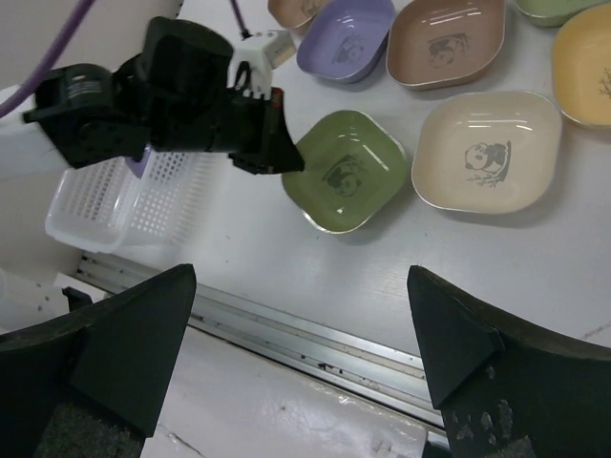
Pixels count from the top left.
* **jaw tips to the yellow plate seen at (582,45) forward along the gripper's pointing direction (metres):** 0.331
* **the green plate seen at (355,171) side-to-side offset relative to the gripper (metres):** right 0.059
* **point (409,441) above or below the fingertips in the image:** below
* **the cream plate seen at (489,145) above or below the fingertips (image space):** above
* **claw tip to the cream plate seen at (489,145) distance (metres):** 0.371
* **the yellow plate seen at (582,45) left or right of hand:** right
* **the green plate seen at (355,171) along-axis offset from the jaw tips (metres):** 0.297
